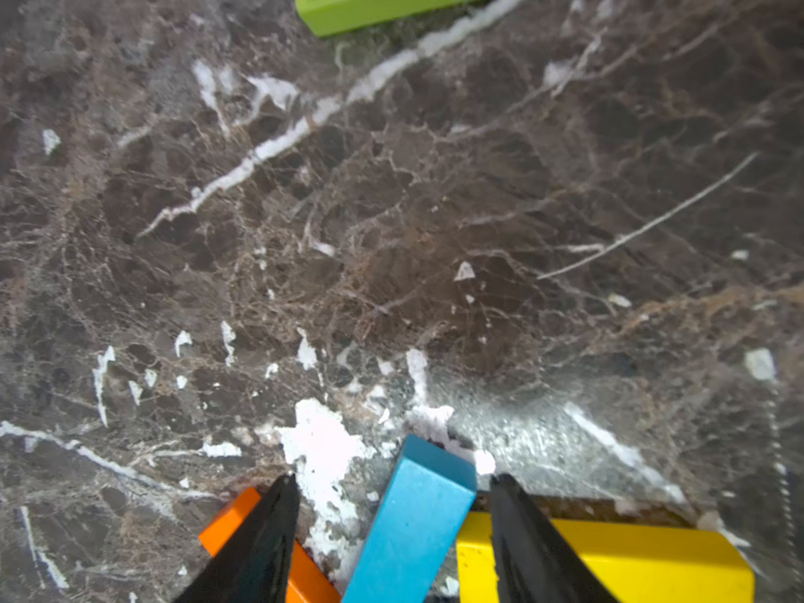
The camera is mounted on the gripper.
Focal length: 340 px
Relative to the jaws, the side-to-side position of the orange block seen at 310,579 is 1.5 in to the left.
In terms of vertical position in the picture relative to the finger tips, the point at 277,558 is further down.
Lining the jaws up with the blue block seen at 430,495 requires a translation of 0.5 in to the right and 0.9 in down.
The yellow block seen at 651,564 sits 3.5 in from the gripper's fingertips.
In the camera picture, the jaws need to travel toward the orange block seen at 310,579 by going down.
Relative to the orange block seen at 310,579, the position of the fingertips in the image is higher.
